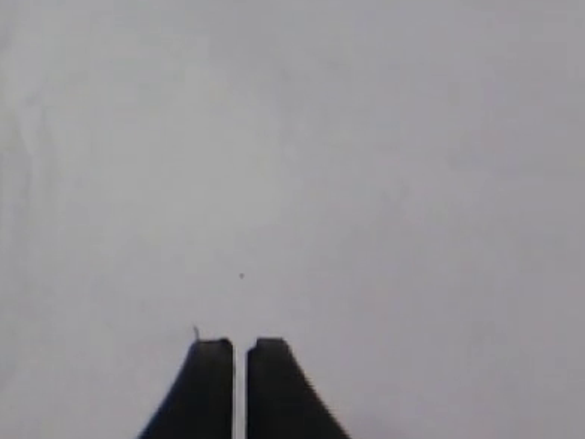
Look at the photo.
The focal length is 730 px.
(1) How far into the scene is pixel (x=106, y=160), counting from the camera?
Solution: about 24.4 cm
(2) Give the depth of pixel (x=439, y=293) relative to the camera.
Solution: about 24.0 cm
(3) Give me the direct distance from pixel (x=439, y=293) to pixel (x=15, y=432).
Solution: about 13.3 cm
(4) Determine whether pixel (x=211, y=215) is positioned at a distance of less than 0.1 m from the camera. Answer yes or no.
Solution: no
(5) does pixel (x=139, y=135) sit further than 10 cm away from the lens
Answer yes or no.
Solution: yes
